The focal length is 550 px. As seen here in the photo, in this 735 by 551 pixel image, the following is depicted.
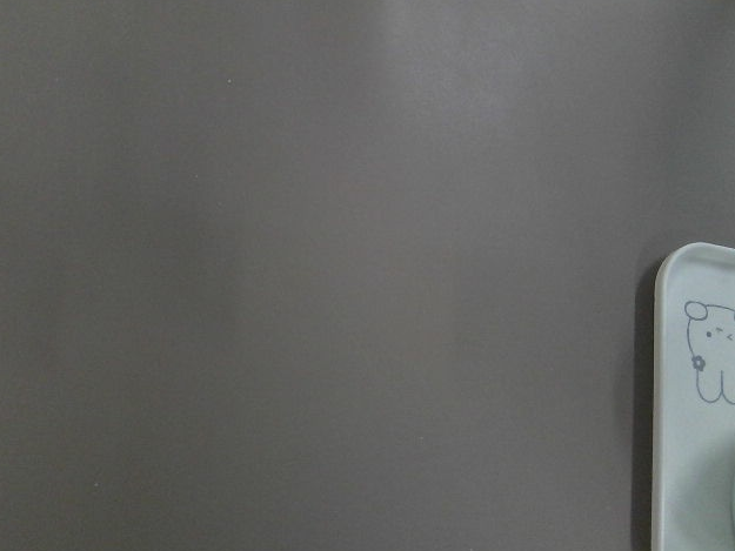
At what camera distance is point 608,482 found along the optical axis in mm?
317

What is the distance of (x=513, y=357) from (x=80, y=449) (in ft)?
0.741

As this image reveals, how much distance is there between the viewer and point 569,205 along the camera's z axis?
0.339m

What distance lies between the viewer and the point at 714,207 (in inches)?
14.56

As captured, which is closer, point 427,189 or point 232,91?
point 232,91

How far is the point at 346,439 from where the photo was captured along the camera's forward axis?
28.1cm

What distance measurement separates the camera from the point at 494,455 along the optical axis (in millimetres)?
301

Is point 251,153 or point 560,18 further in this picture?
point 560,18

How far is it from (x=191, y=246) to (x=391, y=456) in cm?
14.9

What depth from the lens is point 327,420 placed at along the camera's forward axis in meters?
0.280

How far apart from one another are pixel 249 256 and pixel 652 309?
0.250 metres

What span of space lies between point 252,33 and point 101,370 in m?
0.192

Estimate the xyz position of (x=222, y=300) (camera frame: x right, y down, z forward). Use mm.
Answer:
(-73, 12, 274)

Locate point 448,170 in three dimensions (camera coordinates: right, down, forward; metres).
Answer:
(0.047, -0.061, 0.320)

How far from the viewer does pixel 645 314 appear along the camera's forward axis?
342 millimetres

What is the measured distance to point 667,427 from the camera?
332mm

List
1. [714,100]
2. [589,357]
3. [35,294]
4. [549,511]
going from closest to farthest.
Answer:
[35,294]
[549,511]
[589,357]
[714,100]

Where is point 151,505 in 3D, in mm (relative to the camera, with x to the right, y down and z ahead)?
(-100, 107, 252)

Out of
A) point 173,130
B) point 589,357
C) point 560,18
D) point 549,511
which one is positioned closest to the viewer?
point 173,130

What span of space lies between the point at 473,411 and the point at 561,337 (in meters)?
0.072

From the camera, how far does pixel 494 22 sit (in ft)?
1.127

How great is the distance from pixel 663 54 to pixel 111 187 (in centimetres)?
36.5

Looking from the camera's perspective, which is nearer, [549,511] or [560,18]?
[549,511]
